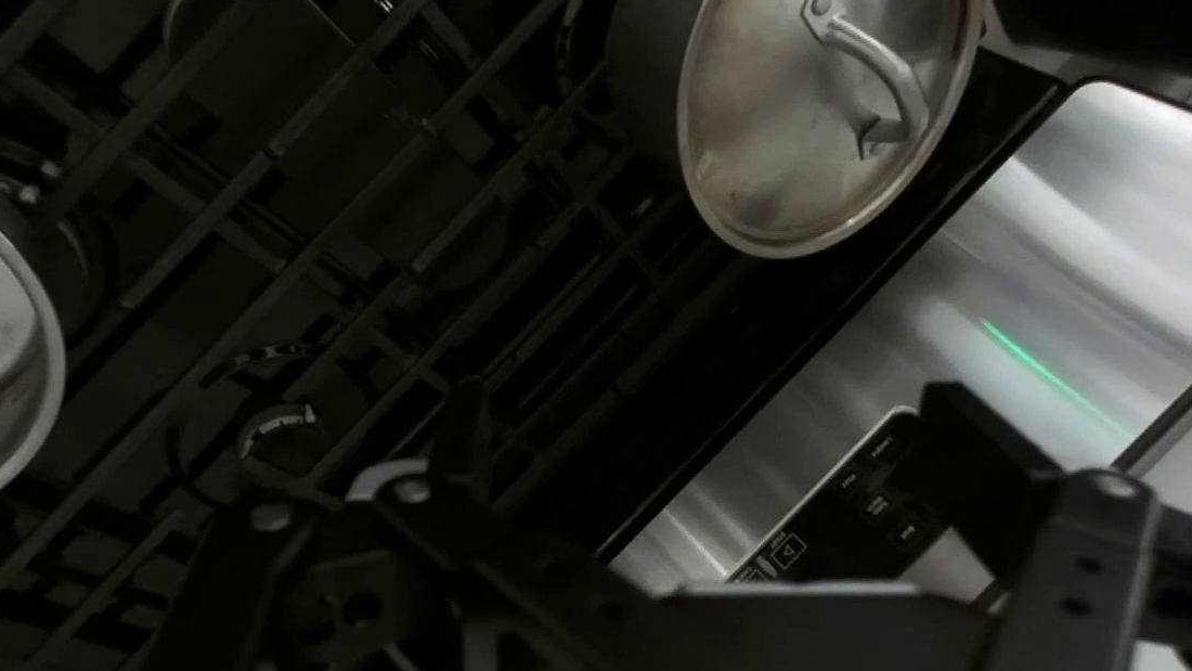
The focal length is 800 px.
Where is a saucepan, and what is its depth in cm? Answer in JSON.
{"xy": [797, 27], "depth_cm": 35.9}
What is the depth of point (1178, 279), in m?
0.43
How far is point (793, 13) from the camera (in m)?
0.35
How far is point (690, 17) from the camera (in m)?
0.34
